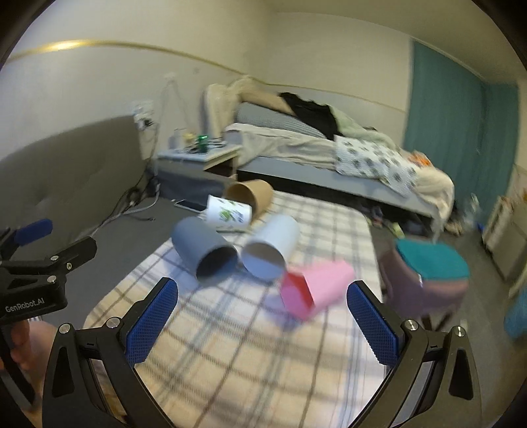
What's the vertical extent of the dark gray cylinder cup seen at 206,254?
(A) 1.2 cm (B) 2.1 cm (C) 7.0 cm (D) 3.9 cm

C

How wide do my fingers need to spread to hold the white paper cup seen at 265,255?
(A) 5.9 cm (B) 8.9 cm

A

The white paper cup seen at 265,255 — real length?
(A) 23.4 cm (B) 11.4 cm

B

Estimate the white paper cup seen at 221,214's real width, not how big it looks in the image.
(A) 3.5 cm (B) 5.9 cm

B

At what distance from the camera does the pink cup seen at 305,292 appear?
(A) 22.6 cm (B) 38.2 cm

A

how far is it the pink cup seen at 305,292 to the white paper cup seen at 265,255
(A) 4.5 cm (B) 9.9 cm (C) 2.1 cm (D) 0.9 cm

B

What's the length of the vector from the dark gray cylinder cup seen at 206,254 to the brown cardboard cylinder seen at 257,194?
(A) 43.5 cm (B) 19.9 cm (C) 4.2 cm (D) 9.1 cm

B

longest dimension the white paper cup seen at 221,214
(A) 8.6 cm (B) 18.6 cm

A

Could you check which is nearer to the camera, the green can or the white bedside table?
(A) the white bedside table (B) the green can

B

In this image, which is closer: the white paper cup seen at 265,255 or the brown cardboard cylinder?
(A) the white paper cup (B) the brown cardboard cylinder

A

